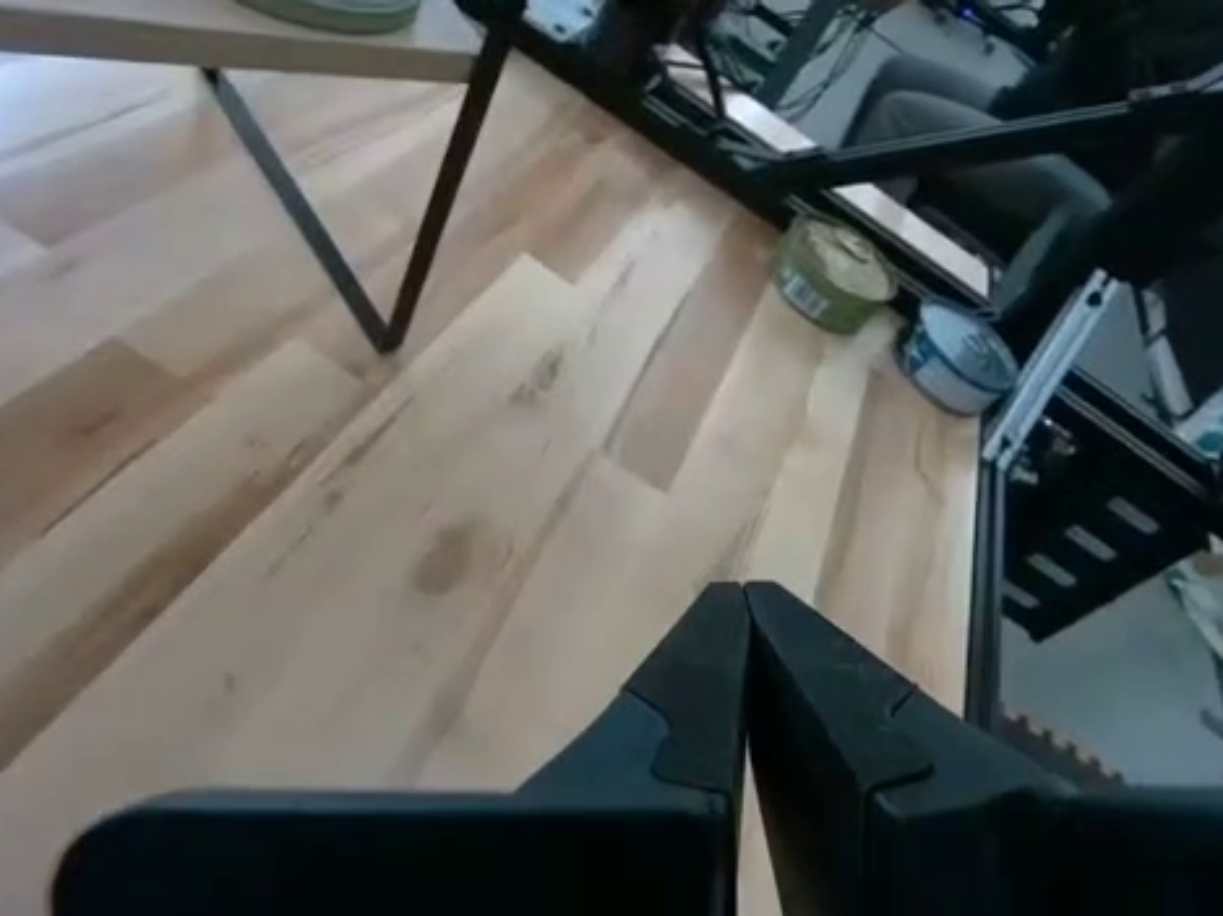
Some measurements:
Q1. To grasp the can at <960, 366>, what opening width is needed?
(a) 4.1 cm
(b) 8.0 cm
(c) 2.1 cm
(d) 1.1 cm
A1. b

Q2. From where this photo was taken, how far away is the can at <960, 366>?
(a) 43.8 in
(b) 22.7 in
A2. b

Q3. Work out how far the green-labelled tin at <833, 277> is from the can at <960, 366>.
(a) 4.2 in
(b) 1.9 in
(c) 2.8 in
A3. a

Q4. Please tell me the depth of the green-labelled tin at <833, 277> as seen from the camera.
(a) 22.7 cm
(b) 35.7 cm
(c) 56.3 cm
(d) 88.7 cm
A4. c

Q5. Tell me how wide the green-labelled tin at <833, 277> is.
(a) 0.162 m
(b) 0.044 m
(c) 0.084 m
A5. c

